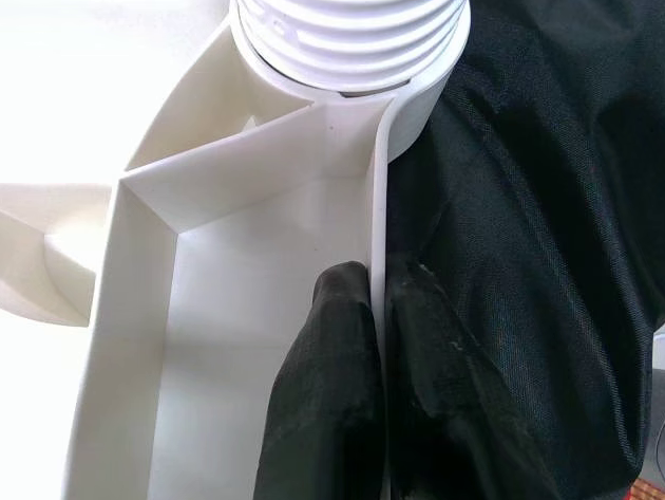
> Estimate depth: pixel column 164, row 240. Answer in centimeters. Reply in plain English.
Estimated at 13.5 cm.
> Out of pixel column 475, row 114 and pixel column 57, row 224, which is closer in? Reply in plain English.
Pixel column 475, row 114, I think.
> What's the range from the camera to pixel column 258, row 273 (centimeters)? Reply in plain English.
Roughly 13.2 cm.
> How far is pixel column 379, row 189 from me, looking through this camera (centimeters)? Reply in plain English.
It's roughly 8.5 cm from the lens.
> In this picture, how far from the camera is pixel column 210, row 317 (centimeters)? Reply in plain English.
It's roughly 13.0 cm from the lens.
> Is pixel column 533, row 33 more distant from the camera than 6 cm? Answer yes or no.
yes
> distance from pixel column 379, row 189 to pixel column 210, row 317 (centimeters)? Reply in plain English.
My estimate is 7.2 cm.
